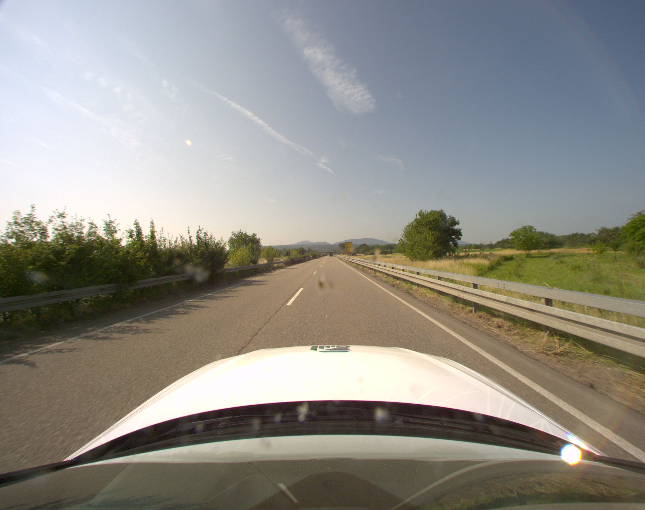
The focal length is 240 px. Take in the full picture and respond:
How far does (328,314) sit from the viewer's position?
241 inches

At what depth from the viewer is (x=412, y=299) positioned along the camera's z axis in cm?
780

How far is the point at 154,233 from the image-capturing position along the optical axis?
32.7 feet

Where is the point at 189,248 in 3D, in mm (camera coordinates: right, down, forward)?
(-6772, -238, 11930)

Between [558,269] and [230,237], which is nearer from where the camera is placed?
[558,269]

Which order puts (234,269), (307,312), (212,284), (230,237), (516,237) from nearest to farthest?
(307,312) < (212,284) < (234,269) < (516,237) < (230,237)

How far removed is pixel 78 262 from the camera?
21.6 ft

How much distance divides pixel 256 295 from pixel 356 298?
389 centimetres

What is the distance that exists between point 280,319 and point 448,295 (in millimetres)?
5058

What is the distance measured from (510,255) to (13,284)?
6609cm

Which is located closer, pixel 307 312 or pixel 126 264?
pixel 307 312

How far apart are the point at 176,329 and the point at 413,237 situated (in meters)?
38.6

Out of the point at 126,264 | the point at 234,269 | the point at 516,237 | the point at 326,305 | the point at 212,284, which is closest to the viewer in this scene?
the point at 326,305

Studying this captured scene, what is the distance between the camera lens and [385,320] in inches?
218

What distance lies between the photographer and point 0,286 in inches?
204

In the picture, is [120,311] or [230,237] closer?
[120,311]

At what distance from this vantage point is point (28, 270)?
18.4 ft

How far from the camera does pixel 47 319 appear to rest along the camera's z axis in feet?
19.9

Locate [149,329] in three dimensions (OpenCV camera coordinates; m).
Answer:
(-3.80, 1.61, 5.18)

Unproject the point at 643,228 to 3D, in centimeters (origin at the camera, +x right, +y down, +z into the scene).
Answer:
(5763, -453, 4391)

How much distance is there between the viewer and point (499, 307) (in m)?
4.69

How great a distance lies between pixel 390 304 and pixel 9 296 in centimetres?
919

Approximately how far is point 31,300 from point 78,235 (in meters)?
2.00
